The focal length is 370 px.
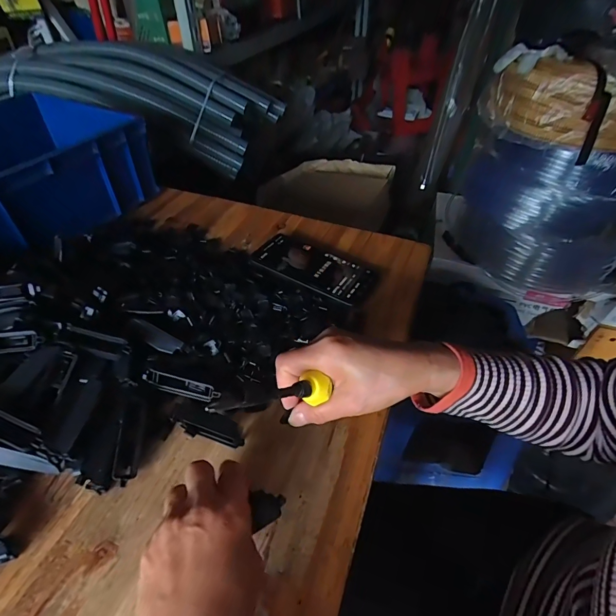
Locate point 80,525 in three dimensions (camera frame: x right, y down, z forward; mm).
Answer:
(-177, 169, 287)

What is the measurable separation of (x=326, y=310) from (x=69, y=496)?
29.8cm

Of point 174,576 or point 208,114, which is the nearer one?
point 174,576

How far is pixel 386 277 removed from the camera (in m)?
0.489

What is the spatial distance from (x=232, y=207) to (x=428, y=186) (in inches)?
32.15

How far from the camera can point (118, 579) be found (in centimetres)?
26.2

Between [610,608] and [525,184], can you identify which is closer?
[610,608]

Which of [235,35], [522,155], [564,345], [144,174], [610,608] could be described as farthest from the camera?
[235,35]

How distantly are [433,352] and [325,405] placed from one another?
0.310 feet

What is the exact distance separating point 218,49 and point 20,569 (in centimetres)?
123.4

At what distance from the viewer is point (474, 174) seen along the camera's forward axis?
104.6 cm

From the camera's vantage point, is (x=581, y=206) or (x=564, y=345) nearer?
(x=581, y=206)

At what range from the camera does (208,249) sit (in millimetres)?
529

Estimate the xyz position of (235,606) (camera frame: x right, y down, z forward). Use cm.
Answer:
(-3.8, 15.9, 19.6)

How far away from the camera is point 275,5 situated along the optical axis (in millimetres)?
1389

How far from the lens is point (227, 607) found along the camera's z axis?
0.193 metres

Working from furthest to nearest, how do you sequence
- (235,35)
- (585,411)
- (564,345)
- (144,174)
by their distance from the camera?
(235,35), (564,345), (144,174), (585,411)

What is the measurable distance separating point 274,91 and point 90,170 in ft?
4.097

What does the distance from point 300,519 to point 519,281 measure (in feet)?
2.612

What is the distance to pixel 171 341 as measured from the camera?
0.372 metres

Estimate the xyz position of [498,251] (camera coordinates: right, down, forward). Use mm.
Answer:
(439, -130, 849)

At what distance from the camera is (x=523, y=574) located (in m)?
0.345

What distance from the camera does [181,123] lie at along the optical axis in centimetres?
81.1
